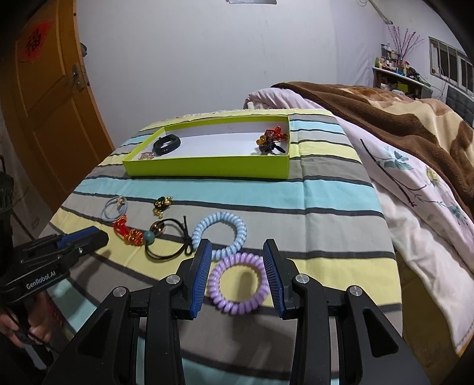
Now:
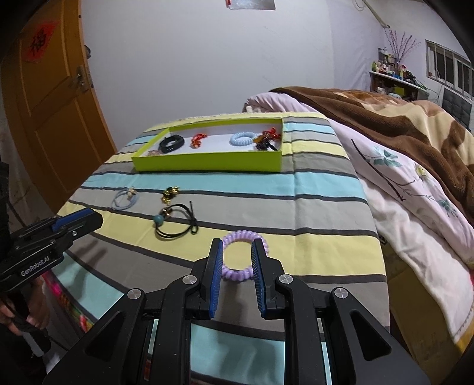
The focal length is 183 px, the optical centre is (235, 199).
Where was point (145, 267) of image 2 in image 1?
hidden
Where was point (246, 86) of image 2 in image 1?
[247, 82]
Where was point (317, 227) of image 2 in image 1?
[330, 248]
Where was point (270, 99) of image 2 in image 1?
[272, 95]
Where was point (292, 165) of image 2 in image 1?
[301, 170]
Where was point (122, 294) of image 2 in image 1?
hidden
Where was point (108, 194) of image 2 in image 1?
[99, 201]
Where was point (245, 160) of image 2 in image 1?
[247, 165]
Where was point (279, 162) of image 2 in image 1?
[287, 167]
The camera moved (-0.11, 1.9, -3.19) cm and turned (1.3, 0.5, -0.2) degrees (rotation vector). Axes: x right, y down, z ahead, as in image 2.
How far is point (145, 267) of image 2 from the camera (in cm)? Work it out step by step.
Same point in image 1: hidden, so can't triangulate
Depth by eye ≈ 16.4 cm
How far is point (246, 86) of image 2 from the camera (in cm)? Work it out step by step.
Same point in image 1: (247, 82)
Lens distortion: too large to triangulate
Depth by eye ≈ 125.0 cm
